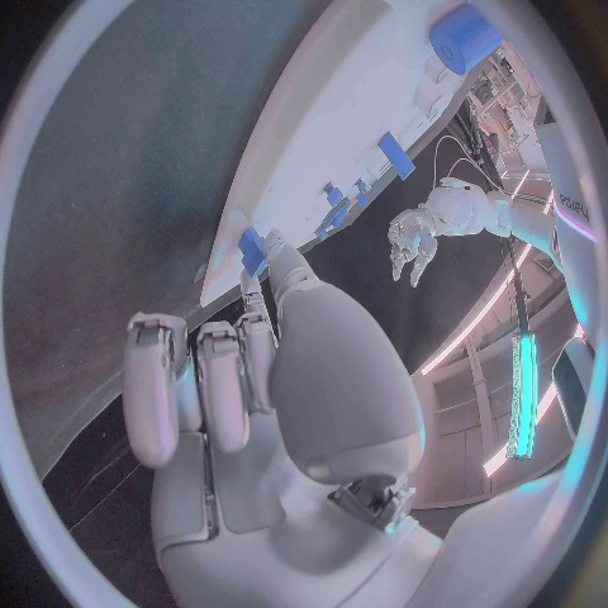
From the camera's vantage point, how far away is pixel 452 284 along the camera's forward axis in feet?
3.24

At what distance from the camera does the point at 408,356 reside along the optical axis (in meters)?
1.23

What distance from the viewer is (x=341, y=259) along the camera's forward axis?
1.16 metres

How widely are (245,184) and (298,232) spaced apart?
16.6 centimetres

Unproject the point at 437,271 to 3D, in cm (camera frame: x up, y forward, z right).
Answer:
(18.8, 100.2, 101.8)

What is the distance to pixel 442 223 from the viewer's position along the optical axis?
0.880 ft

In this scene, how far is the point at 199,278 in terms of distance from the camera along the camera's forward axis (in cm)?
13.0

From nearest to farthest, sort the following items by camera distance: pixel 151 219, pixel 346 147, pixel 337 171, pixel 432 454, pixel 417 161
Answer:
pixel 151 219 < pixel 346 147 < pixel 337 171 < pixel 417 161 < pixel 432 454

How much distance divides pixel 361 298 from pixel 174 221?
1252 mm

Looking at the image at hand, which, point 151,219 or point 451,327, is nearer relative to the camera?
point 151,219

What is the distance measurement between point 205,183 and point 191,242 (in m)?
0.04

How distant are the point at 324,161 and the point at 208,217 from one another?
7.7 cm

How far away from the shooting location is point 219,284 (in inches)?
6.49

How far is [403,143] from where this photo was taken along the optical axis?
0.695ft

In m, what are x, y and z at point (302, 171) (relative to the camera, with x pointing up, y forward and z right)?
(0.062, 0.089, 0.002)

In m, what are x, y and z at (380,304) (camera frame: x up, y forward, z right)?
(-0.005, 1.186, 0.608)

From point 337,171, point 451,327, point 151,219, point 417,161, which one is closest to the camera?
point 151,219

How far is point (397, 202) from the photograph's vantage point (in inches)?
25.15

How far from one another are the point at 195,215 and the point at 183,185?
2.1cm

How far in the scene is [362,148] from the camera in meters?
0.11

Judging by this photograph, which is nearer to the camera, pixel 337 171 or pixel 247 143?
pixel 247 143

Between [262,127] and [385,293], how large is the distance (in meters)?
1.27

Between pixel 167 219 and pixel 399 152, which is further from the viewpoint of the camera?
pixel 399 152
